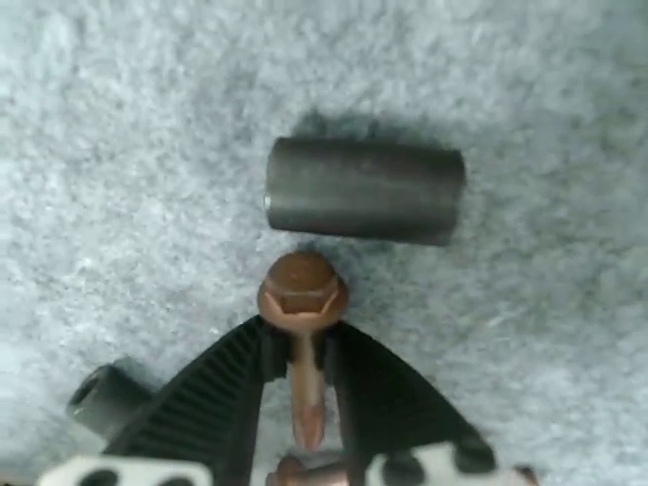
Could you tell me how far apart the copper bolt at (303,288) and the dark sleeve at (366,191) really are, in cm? 2.8
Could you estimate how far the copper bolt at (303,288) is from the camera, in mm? 101
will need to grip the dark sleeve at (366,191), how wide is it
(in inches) 0.7
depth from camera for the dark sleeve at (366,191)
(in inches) 3.4
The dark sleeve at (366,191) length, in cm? 3.7
